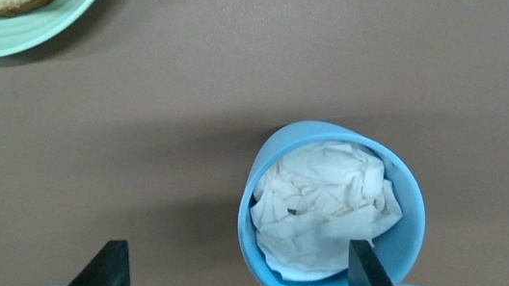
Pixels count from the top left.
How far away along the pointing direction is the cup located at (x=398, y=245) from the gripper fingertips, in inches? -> Still 0.2 in.
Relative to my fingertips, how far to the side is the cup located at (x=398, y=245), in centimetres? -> 7.2 cm to the right.
